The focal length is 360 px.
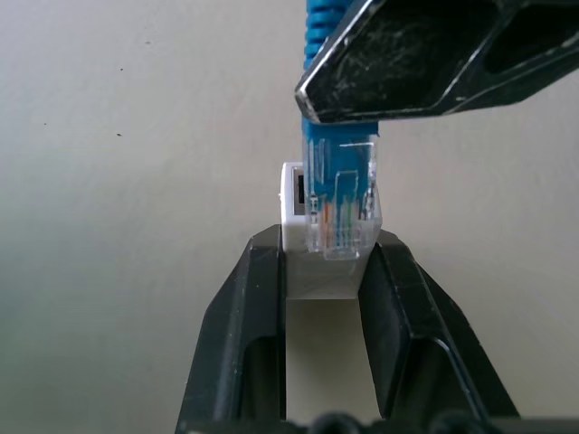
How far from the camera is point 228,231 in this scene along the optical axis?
0.348 feet

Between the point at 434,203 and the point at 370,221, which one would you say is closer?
the point at 370,221

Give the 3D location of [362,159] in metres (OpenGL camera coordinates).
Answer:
(0.013, 0.010, -0.062)

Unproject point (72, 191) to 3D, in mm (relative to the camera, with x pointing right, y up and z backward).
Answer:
(-67, 8, -109)

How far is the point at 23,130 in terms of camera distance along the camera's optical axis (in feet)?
0.381

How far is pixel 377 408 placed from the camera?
77 mm

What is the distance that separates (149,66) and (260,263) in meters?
0.099

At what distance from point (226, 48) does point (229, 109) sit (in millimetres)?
29

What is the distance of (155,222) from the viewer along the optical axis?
10.6cm

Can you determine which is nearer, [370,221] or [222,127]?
[370,221]

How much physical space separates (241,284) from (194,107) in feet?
0.262

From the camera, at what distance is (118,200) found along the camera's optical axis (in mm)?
109

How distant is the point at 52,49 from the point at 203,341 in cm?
13.2

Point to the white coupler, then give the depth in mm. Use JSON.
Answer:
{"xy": [303, 231], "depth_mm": 72}

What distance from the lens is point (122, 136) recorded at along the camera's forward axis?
0.388 ft

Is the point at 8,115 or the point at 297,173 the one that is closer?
the point at 297,173

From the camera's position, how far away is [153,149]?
0.117m

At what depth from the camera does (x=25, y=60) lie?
0.420 ft
